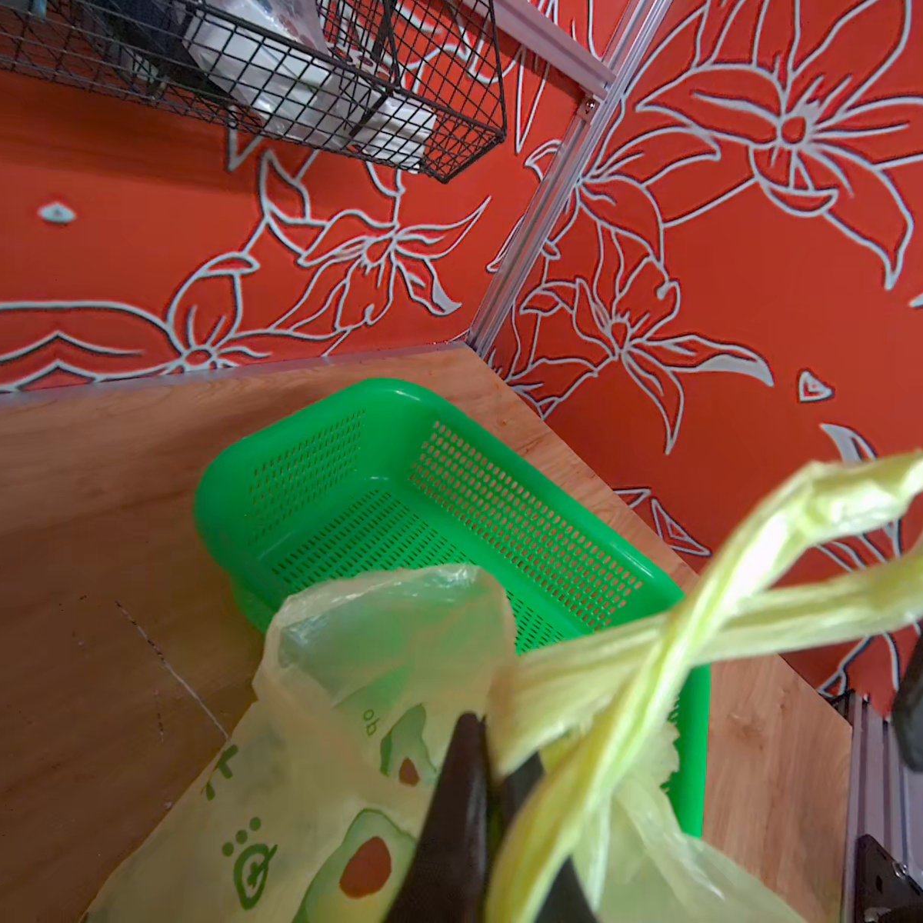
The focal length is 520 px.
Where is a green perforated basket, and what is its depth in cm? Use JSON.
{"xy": [374, 482], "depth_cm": 51.2}
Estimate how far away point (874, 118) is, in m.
0.544
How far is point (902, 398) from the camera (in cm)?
58.3
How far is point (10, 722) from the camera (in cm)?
27.4
